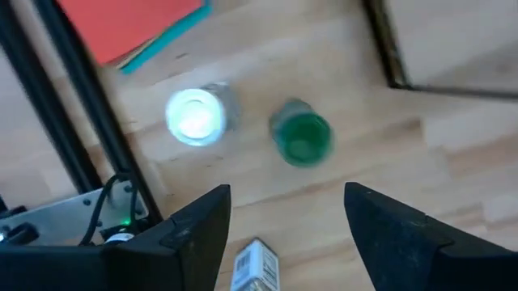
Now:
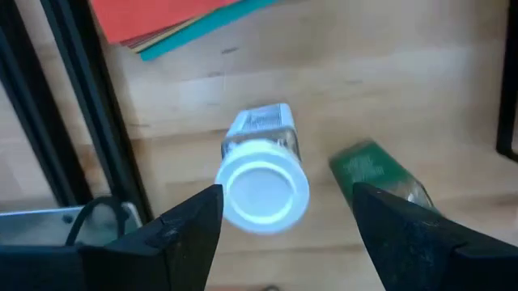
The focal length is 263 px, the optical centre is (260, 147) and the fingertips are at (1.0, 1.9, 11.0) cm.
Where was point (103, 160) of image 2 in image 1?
[109, 154]
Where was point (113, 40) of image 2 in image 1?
[102, 62]
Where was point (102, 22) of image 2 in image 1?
[92, 50]
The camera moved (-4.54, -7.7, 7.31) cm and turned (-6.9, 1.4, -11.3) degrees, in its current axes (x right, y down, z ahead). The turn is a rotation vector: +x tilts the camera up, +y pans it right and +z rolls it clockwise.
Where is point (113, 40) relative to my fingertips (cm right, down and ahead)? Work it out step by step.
In image 1: (102, 62)
Lens distortion: small
Corrected for the turn = (102, 62) rotated by (6.9, -1.4, 11.3) degrees = (108, -9)
Shift in y = -9 - 40 = -49 px
Pixels from centre = -9 - 147 = -156 px
Depth = (focal length * move down - pixels from centre * move ahead) / shift = (263 * (-7.7) - (-156) * 7.31) / (-49) = (-2025.1 - (-1140.36)) / (-49) = -884.74 / (-49) = 18.1 cm
Right of the camera: about -10.2 cm
Down from the camera: about -7.5 cm
Offset = (right, down, depth) - fingertips = (-10.2, -7.5, 18.1) - (1.0, 1.9, 11.0) = (-11.2, -9.4, 7.1) cm
Between the fingers? no
